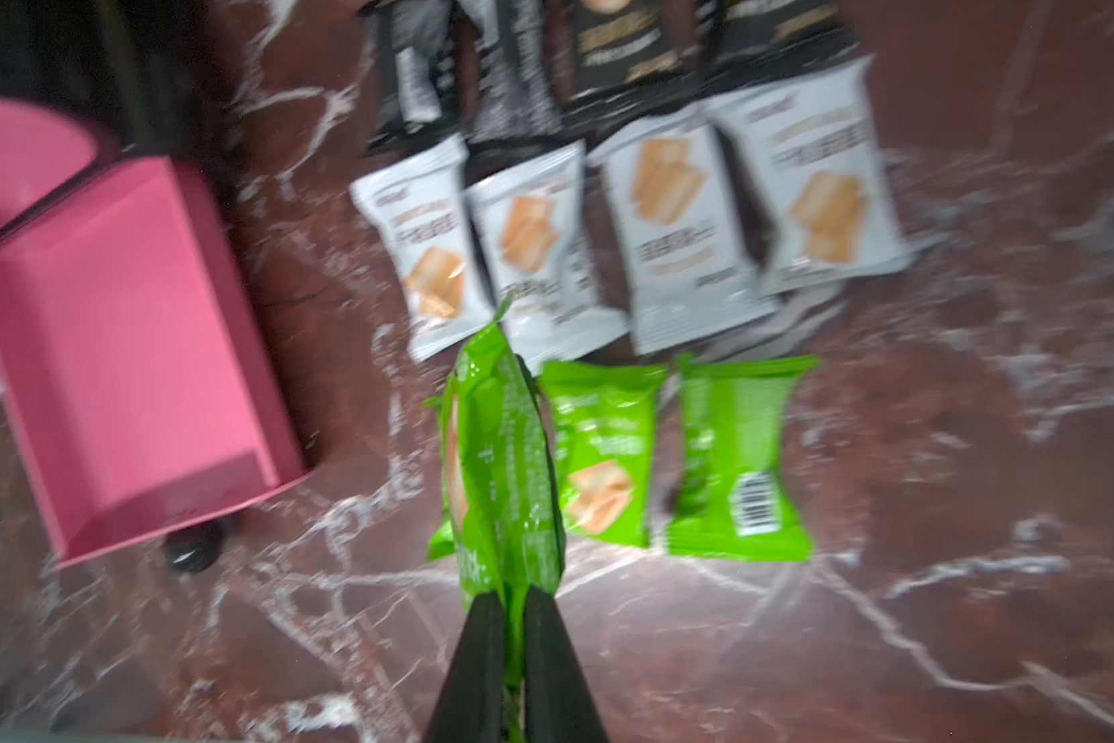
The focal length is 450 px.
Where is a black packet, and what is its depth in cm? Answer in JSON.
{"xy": [411, 14], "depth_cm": 20.0}
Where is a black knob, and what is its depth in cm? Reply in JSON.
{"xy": [192, 546], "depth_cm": 25.3}
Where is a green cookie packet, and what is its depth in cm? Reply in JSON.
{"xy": [734, 516], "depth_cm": 17.7}
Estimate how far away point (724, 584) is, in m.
0.20
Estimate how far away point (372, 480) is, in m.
0.25
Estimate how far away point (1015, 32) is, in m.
0.16
